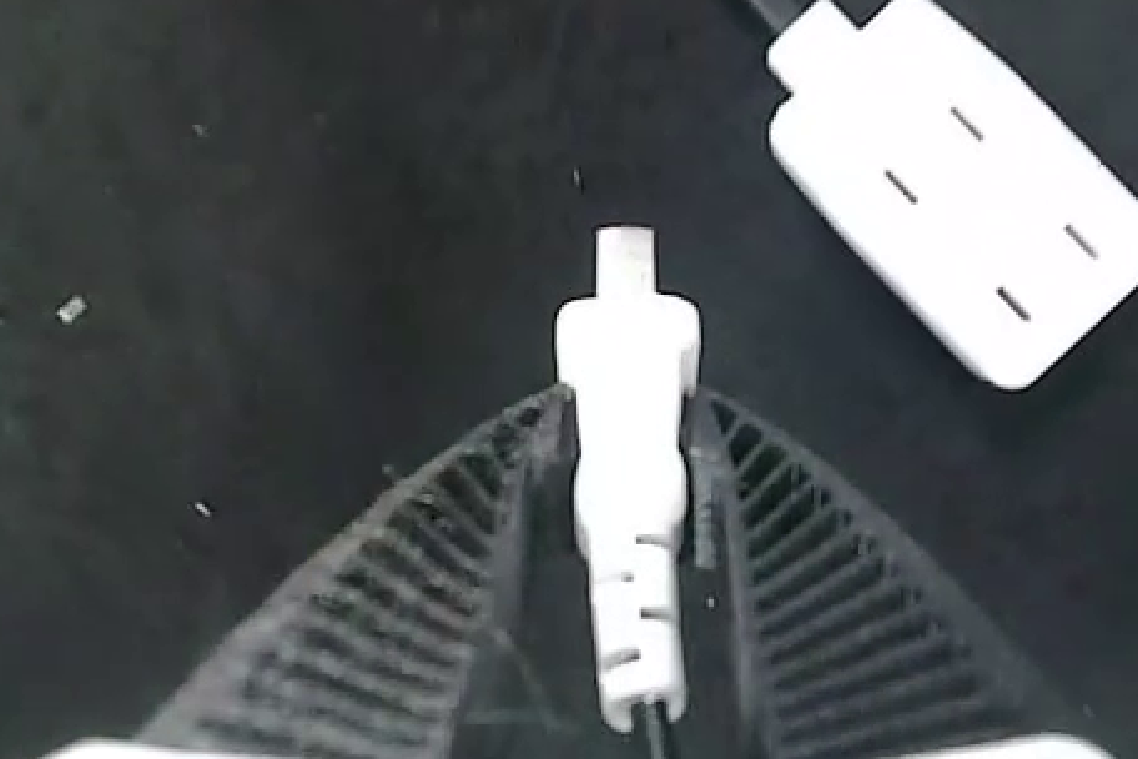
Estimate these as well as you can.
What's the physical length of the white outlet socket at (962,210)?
I'd say 5.5 cm.
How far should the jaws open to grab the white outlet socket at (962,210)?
My estimate is 3.0 cm.
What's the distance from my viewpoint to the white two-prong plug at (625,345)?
12.7 cm.
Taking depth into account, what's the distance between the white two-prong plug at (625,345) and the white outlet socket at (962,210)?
My estimate is 4.8 cm.
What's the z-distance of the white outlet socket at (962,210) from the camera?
Its depth is about 14.3 cm.
